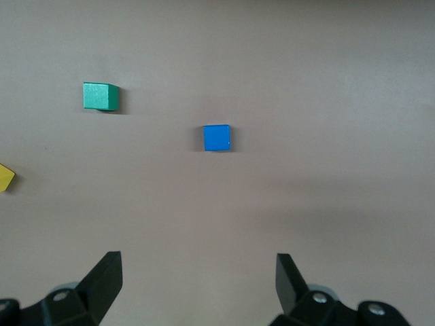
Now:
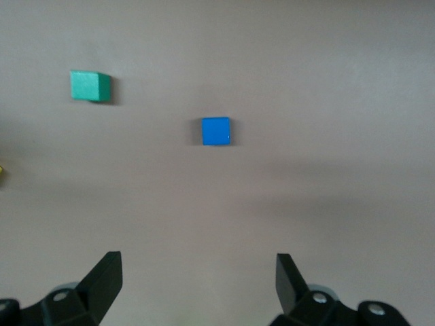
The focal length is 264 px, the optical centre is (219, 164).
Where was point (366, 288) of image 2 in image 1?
[365, 292]
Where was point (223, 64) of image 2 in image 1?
[223, 76]
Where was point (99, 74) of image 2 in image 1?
[109, 85]
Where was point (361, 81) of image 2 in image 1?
[353, 91]
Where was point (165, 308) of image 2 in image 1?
[167, 311]
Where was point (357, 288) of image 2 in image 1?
[356, 292]
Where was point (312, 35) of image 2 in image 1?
[305, 49]
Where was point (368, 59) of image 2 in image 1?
[358, 71]
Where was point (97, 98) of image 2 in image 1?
[106, 108]
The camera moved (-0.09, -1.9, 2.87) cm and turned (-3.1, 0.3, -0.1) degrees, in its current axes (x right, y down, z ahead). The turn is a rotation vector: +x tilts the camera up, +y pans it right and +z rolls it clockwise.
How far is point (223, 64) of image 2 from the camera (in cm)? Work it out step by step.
Same point in image 1: (223, 76)
Lens distortion: small
With the camera's turn undone = (223, 76) rotated by (3.1, -0.3, 0.1) degrees = (222, 60)
Shift in y = 60 - 64 = -4 px, too small to triangulate
Depth ≈ 50.2 cm
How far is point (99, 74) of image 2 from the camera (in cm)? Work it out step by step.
Same point in image 1: (109, 85)
Lens distortion: small
With the camera's turn undone = (109, 85) rotated by (3.1, -0.3, 0.1) degrees = (106, 69)
Shift in x = 106 - 99 = 7 px, too small to triangulate
Depth ≈ 45.9 cm
